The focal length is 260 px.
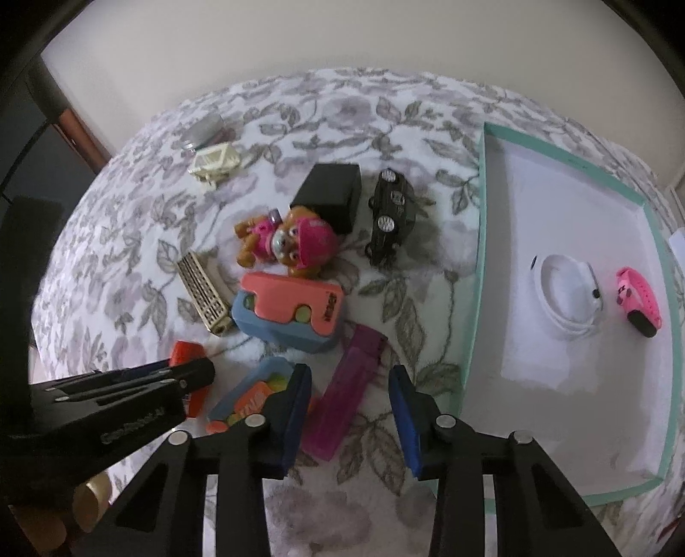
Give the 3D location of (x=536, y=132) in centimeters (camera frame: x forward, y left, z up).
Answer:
(21.0, -23.3, 20.9)

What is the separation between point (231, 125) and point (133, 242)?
21.5 centimetres

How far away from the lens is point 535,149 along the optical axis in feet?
0.574

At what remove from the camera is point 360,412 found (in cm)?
14.0

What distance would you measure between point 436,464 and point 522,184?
23.2 cm

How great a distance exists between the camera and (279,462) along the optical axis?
6.4 centimetres

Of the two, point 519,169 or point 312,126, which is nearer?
point 519,169

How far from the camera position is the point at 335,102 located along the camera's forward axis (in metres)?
0.256

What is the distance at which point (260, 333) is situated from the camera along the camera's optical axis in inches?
6.02

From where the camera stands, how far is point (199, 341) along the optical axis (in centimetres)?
17.2

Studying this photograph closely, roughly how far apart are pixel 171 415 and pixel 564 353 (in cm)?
21.9

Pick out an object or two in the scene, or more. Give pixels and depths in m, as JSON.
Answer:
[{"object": "purple case", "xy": [349, 387], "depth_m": 0.138}, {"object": "tray", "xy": [483, 256], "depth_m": 0.132}]

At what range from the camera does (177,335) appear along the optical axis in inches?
6.95

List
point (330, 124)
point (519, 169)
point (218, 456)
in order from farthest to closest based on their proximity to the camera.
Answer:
1. point (330, 124)
2. point (519, 169)
3. point (218, 456)

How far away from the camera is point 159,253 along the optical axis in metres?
0.215

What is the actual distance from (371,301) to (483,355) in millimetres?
77

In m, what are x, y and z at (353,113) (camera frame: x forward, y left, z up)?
(0.250, -0.007, 0.220)

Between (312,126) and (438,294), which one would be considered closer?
(438,294)
